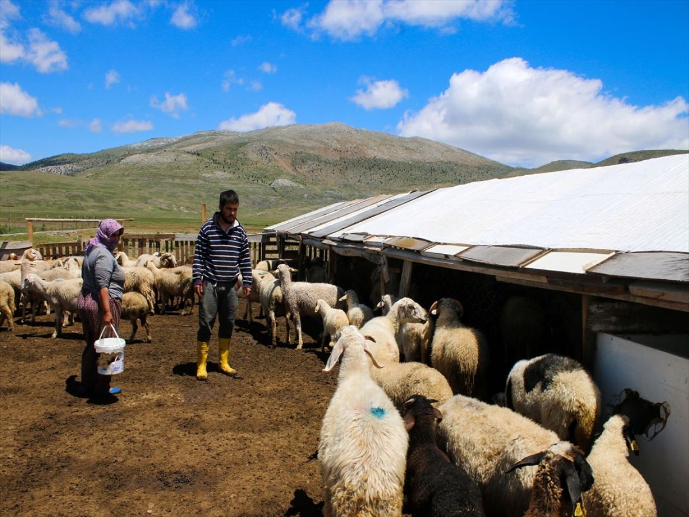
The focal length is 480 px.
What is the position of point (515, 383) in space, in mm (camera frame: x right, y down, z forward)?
(1744, 1271, 4934)

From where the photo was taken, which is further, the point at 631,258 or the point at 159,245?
the point at 159,245

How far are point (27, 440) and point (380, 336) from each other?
14.4ft

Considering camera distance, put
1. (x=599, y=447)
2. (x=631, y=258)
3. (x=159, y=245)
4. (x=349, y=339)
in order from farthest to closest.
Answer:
(x=159, y=245), (x=349, y=339), (x=631, y=258), (x=599, y=447)

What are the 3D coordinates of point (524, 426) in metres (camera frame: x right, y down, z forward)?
(1.45, 1.35, 3.91)

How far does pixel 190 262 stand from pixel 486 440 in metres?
16.9

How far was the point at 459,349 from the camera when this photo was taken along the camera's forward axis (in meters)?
5.95

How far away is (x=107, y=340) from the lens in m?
5.88

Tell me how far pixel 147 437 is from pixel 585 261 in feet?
16.3

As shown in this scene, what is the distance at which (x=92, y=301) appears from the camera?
6.04 meters

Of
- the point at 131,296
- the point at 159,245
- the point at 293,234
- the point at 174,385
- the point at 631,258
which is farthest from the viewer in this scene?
the point at 159,245

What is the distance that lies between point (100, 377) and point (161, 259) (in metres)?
8.31

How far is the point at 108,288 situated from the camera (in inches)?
238

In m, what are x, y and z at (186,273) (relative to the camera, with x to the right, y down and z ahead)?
(-4.07, 0.38, 12.48)

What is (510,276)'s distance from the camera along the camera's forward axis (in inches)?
209

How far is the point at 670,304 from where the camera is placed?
3.68 metres

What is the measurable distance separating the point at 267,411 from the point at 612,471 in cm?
410

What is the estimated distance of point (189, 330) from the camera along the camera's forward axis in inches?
426

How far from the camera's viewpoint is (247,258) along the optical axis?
7355 mm

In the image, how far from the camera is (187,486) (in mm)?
4496

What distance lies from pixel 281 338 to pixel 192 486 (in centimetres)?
595

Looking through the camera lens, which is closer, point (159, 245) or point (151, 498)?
point (151, 498)

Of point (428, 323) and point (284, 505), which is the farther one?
point (428, 323)
